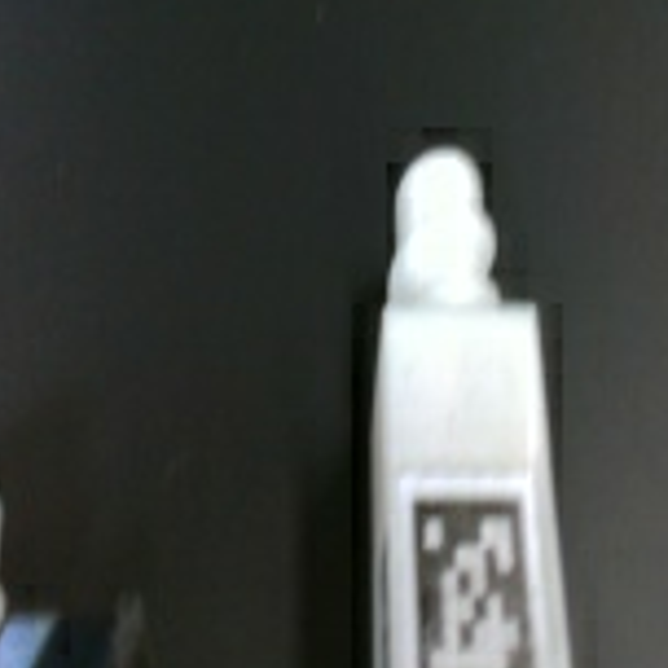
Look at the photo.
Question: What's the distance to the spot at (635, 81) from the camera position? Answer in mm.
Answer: The camera's distance to the spot at (635, 81) comes out to 192 mm.

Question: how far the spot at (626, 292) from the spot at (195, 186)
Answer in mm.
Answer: From the spot at (626, 292) to the spot at (195, 186) it is 110 mm.

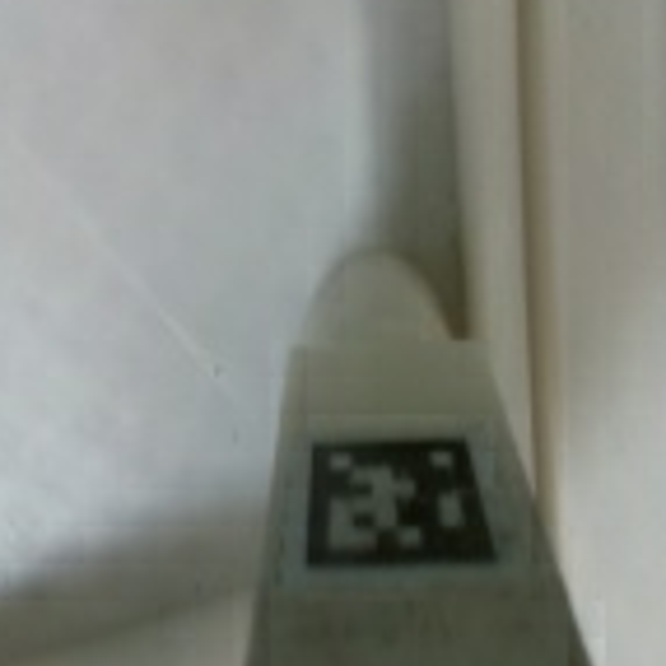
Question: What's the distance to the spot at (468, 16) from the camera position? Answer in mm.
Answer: The camera's distance to the spot at (468, 16) comes out to 125 mm.

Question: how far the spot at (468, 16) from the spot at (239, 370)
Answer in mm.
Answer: From the spot at (468, 16) to the spot at (239, 370) it is 58 mm.

